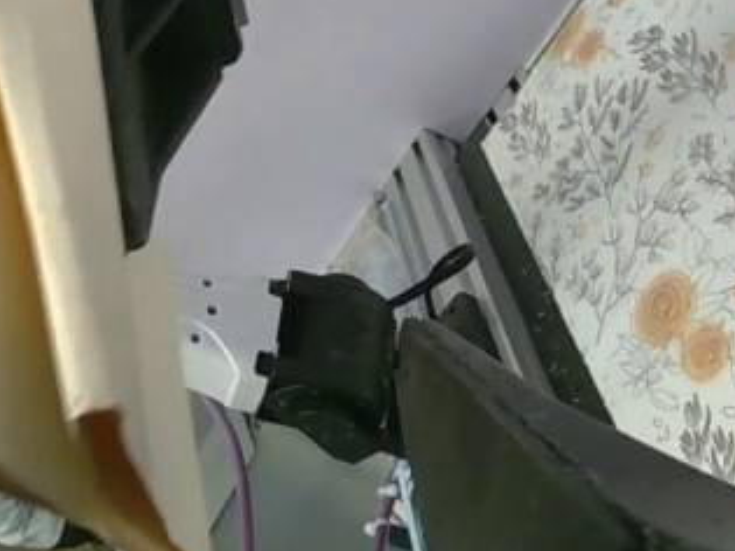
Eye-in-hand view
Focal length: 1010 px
<question>What's the depth to pixel (x=432, y=314)?
A: 68.8 centimeters B: 44.7 centimeters</question>
<answer>A</answer>
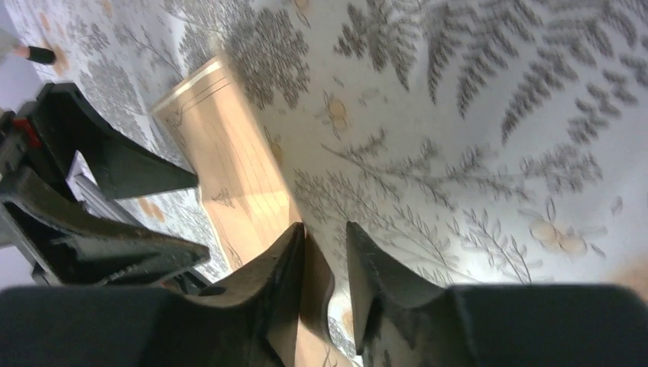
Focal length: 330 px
<question>What's the depth to pixel (x=428, y=36)?
A: 12.4 centimeters B: 69.1 centimeters C: 39.0 centimeters D: 22.0 centimeters</question>
<answer>A</answer>
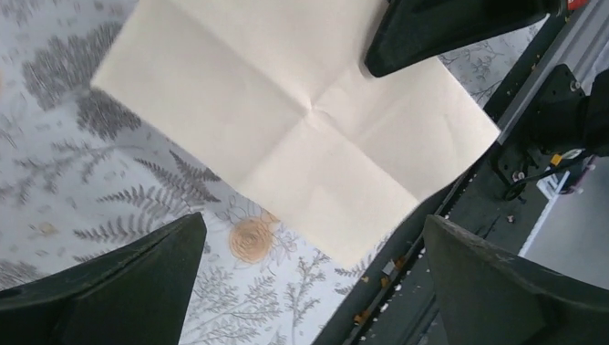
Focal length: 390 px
<question>What's the depth to pixel (x=237, y=159)?
A: 22.4 centimeters B: 4.8 centimeters C: 13.4 centimeters D: 8.0 centimeters</question>
<answer>A</answer>
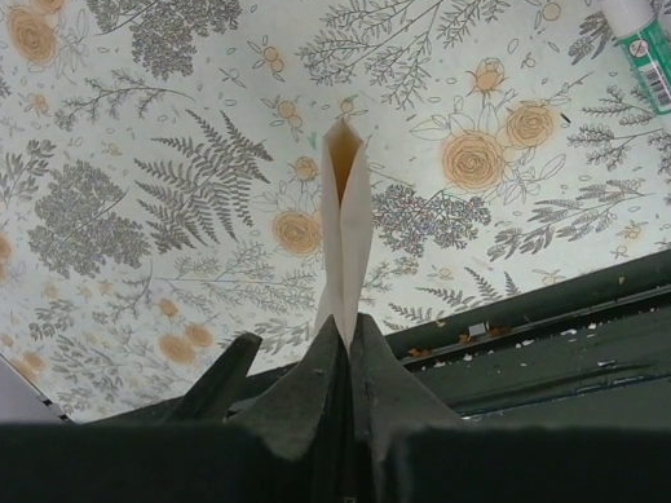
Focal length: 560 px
<question>What's the depth to pixel (x=34, y=383)?
A: 138.8 centimeters B: 549.5 centimeters C: 69.7 centimeters D: 276.1 centimeters</question>
<answer>C</answer>
